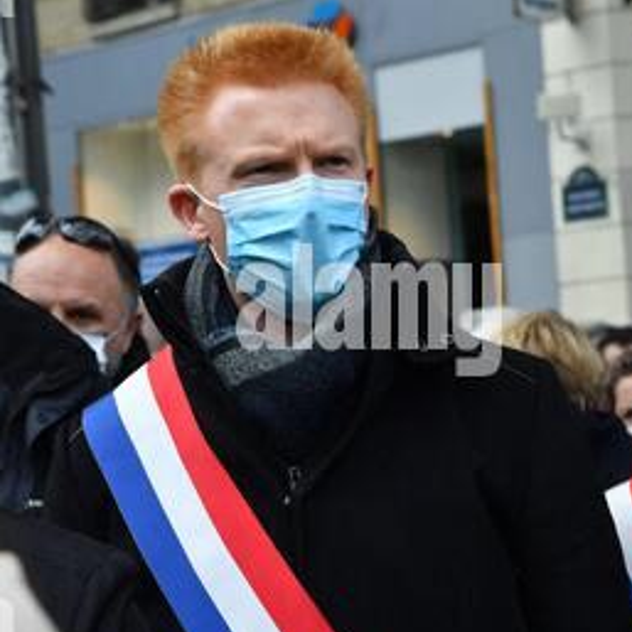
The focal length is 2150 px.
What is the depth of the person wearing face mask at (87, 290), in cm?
439.5
